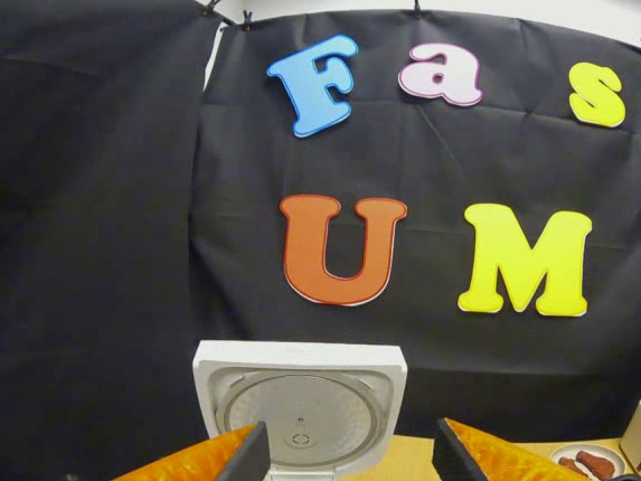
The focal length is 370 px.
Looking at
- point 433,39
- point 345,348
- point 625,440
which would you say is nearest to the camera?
point 345,348

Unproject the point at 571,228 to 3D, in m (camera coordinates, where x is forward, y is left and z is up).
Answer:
(0.695, -0.588, 0.045)

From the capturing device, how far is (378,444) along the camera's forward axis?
0.366m

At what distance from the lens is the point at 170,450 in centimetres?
73.4

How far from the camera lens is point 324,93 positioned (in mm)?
887

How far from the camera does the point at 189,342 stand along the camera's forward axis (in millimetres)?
865

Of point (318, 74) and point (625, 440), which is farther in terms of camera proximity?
point (318, 74)

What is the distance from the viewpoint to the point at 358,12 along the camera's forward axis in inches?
34.35

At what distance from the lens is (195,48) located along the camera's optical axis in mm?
868

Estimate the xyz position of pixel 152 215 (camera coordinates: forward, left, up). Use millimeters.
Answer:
(796, 407, 75)

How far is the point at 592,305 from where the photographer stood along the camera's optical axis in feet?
2.171

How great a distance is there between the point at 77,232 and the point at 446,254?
0.818 metres

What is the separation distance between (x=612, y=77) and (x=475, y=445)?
1.129 metres

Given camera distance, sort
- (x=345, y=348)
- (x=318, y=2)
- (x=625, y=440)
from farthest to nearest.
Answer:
(x=318, y=2) → (x=625, y=440) → (x=345, y=348)

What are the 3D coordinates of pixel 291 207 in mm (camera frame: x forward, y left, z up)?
(888, 74, 94)

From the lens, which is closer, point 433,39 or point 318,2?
point 433,39

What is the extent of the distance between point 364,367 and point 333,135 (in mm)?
706

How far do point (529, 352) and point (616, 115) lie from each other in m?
0.764

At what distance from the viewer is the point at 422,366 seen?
2.499 ft

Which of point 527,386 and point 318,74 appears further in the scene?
point 318,74

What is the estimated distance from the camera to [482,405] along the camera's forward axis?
70.9 centimetres

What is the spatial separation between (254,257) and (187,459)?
0.810 meters

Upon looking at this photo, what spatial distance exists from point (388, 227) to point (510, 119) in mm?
443
